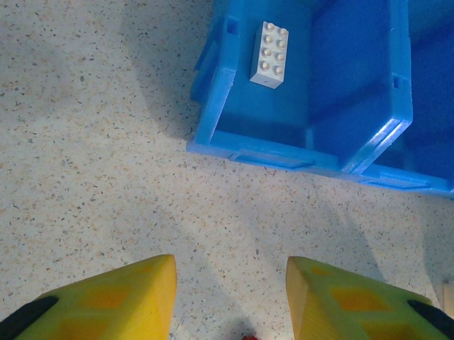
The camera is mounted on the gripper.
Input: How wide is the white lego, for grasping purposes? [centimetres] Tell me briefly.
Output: Probably around 3 centimeters.
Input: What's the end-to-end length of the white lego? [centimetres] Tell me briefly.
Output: Somewhere around 7 centimeters.
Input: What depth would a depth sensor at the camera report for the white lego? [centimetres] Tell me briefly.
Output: I'd say 29 centimeters.
